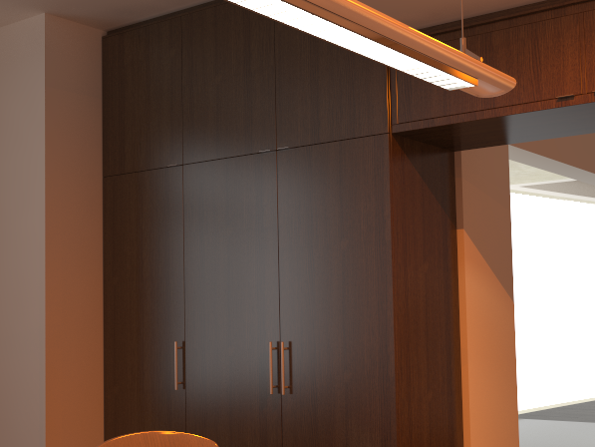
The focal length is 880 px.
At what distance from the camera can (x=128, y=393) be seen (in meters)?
4.92

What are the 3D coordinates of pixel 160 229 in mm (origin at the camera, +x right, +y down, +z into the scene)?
(-741, 36, 4846)

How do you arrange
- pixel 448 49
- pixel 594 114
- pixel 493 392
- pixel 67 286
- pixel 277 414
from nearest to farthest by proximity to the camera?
pixel 448 49, pixel 594 114, pixel 277 414, pixel 493 392, pixel 67 286

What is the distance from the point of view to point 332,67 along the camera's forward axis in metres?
4.21

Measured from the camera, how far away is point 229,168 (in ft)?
15.0

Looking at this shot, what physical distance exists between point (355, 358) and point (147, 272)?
1432 mm

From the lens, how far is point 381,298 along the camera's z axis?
3.96 m

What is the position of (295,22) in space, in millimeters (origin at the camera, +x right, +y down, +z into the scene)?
(-3, -343, 1524)

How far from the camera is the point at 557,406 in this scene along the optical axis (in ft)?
37.4

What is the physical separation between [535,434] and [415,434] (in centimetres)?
551

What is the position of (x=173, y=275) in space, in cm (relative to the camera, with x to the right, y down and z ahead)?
(-66, 28, 476)

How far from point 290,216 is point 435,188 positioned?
0.72 m

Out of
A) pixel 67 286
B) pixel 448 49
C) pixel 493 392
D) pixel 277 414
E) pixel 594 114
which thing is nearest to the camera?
pixel 448 49

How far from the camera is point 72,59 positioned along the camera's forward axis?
5.06 metres

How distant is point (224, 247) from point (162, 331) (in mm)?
622

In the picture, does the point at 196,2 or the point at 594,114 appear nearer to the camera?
the point at 594,114

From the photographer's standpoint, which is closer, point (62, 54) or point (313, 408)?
point (313, 408)

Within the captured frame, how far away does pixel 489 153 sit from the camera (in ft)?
15.6

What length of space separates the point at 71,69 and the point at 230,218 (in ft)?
4.42

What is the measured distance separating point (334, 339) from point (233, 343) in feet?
2.04

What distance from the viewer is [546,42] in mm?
3587

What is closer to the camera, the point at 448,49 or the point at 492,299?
the point at 448,49

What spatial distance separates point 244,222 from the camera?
448cm
